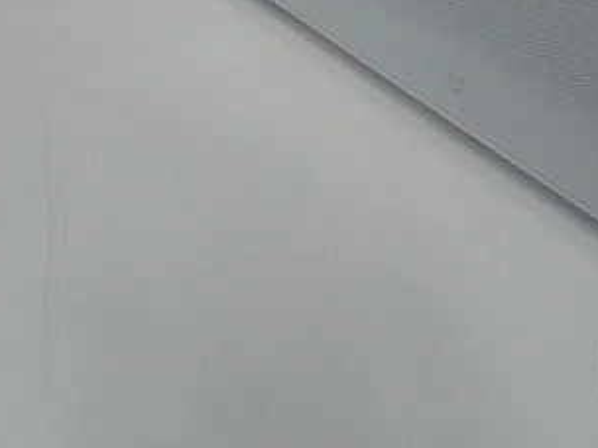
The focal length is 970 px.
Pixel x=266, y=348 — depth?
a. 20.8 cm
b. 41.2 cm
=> b.
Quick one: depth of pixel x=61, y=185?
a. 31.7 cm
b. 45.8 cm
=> b.
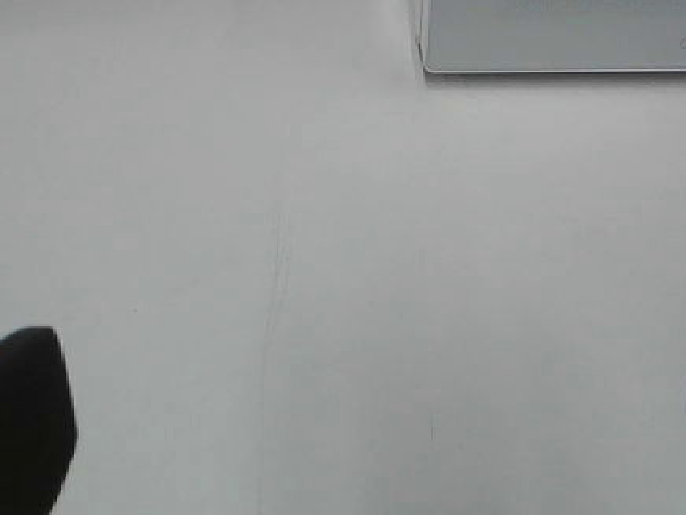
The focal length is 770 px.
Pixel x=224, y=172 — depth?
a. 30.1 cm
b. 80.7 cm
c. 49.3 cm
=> c.
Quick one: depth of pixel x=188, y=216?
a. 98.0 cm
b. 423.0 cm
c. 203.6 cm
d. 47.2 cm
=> d.
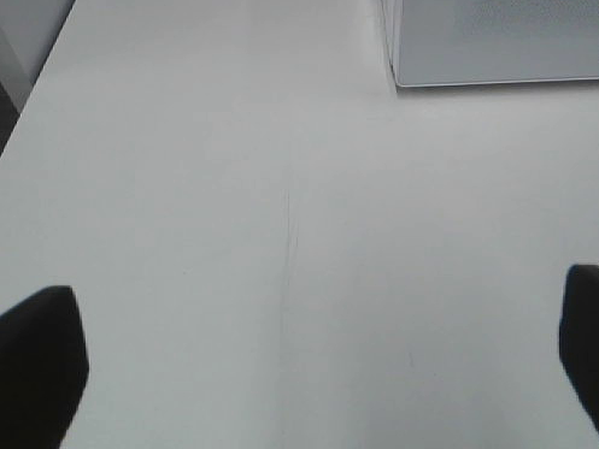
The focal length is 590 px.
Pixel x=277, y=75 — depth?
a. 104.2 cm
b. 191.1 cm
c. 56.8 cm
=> c.
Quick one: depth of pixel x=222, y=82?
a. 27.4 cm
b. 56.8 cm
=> b.
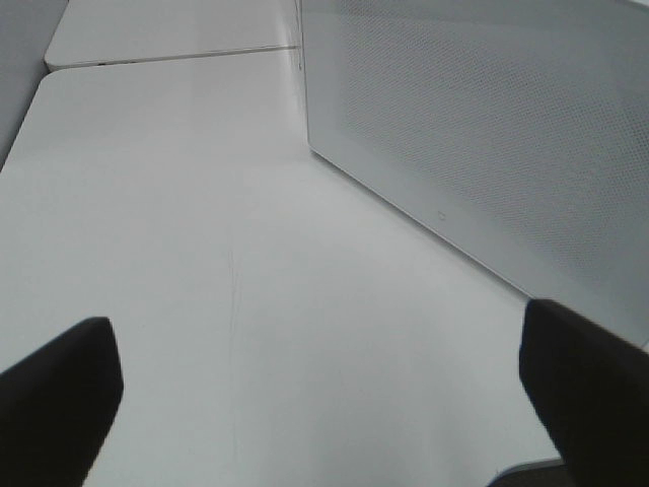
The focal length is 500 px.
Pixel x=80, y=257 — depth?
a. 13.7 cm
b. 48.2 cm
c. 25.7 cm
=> b.
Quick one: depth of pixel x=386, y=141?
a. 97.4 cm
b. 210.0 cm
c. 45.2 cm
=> c.
